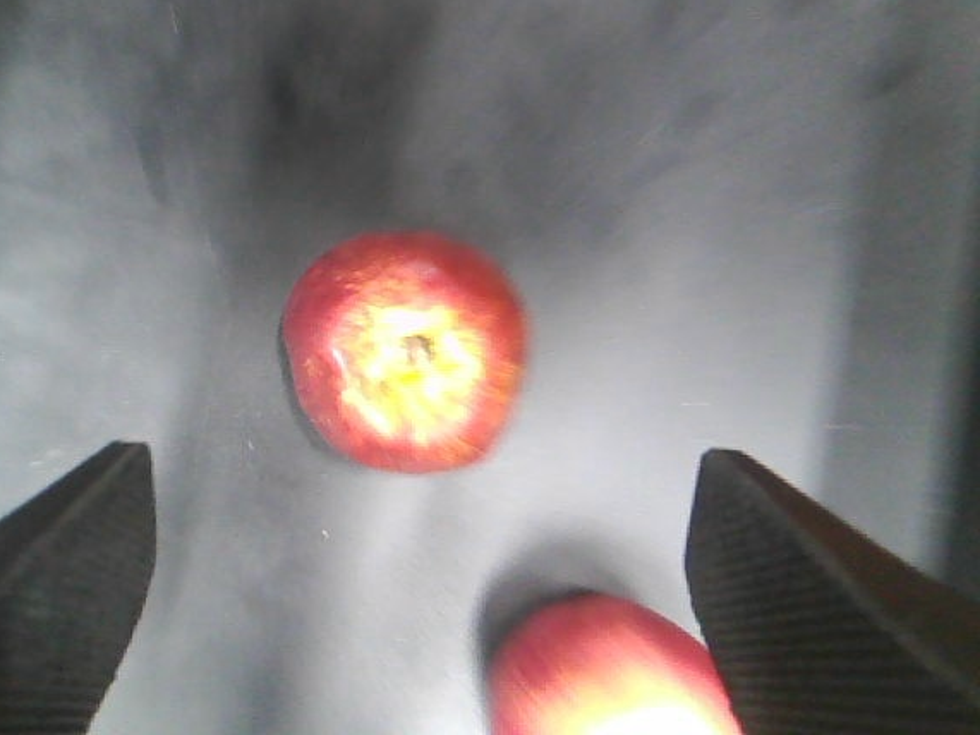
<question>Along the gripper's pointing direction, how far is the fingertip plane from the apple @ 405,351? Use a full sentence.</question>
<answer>Only counting the approach direction, the apple @ 405,351 is forward of the fingertip plane by 10 centimetres.</answer>
